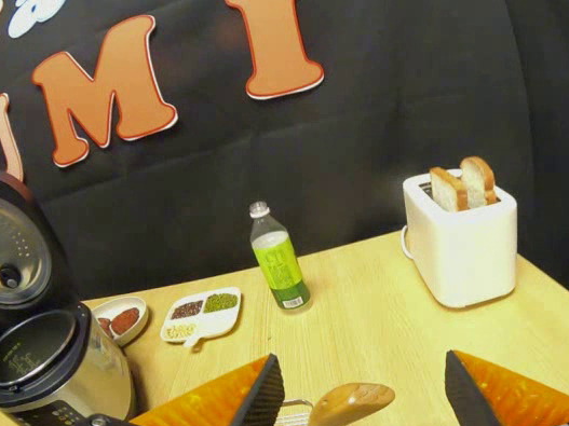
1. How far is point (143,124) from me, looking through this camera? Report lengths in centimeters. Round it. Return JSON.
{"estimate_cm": 71}
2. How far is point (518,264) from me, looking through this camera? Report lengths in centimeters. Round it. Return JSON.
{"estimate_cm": 45}
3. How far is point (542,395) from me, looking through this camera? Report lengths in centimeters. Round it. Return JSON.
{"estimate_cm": 8}
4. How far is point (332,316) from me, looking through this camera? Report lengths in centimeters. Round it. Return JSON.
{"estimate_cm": 51}
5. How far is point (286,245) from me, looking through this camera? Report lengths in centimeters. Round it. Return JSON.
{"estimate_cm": 54}
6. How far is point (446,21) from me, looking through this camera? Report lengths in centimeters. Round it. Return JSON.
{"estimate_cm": 60}
